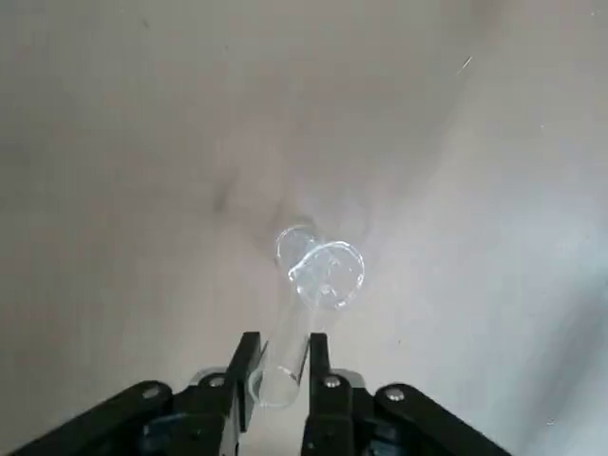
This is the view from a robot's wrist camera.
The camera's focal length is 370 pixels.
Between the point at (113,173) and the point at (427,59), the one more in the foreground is the point at (113,173).
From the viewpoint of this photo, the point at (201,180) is 249 millimetres away.
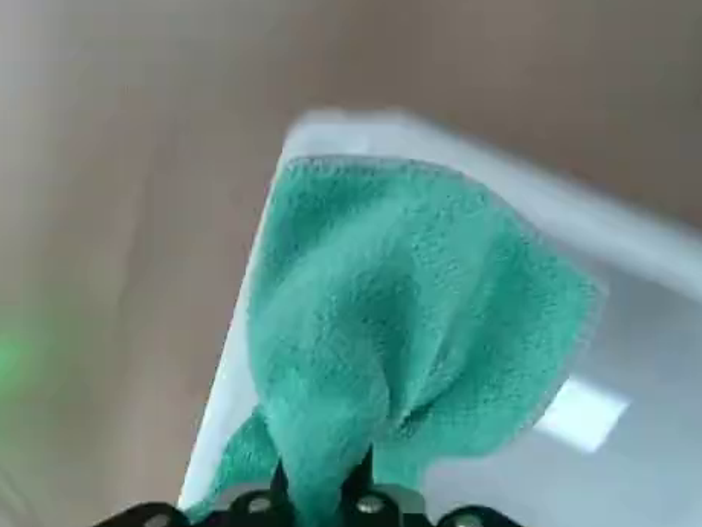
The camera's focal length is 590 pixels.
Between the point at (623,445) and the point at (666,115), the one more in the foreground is the point at (666,115).
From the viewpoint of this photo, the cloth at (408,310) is 170 millimetres away.
